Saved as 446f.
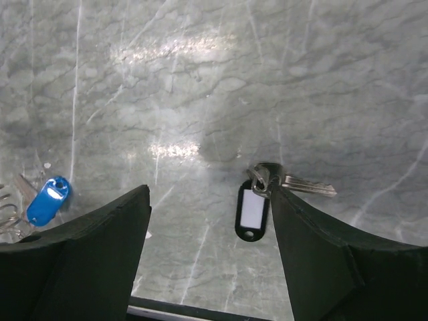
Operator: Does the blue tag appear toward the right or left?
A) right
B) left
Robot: B) left
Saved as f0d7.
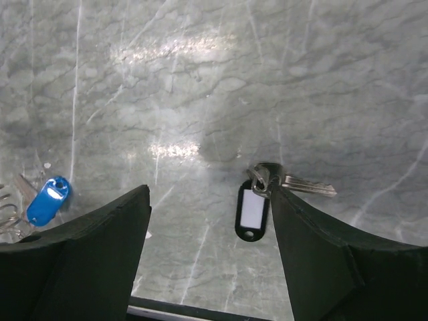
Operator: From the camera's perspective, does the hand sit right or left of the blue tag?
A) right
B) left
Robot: A) right
